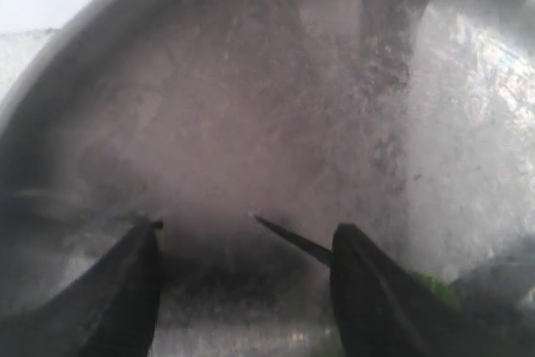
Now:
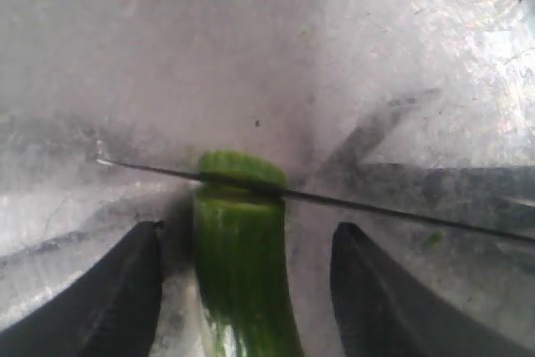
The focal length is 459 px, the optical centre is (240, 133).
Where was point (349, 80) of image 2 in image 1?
[454, 228]
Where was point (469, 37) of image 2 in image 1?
out of view
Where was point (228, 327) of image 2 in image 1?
out of view
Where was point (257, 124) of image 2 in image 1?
hidden
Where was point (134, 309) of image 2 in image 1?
on the gripper
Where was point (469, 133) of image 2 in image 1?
out of view
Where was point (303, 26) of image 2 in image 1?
[417, 172]
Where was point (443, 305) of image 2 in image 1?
on the gripper
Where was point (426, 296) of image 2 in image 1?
on the gripper
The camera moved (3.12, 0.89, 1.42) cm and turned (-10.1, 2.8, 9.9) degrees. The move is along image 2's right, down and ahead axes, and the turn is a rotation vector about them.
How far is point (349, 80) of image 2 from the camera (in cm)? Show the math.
In image 1: (454, 228)
Lens distortion: small
With the camera's turn undone = (454, 228) rotated by (10.1, -2.8, -9.9) degrees = (430, 110)
Disparity in x = 430 - 349 = 81 px
Pixels from centre = 430 - 240 = 190 px
Depth = (focal length * move right - pixels from centre * move ahead) / disparity = (459 * 3.12 - 190 * 1.42) / 81 = (1432.08 - 269.8) / 81 = 1162.28 / 81 = 14.3 cm
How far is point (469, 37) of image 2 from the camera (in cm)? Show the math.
In image 1: out of view, so can't triangulate
Estimated depth ~ 16.1 cm
